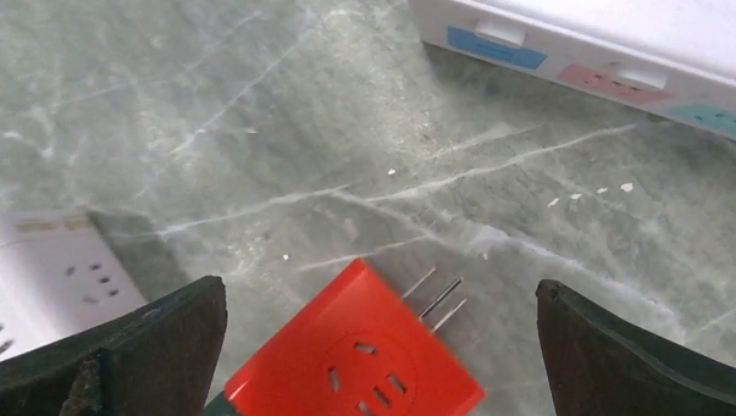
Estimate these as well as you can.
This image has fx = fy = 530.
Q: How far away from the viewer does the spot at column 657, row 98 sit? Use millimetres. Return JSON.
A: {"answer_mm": 171}
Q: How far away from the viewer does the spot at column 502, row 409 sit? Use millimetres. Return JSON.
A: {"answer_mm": 216}
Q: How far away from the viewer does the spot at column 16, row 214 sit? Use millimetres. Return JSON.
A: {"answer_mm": 200}
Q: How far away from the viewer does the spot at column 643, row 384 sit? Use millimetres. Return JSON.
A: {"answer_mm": 80}
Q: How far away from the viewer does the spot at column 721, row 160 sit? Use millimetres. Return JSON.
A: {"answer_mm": 202}
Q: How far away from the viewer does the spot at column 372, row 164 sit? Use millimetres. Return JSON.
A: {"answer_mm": 222}
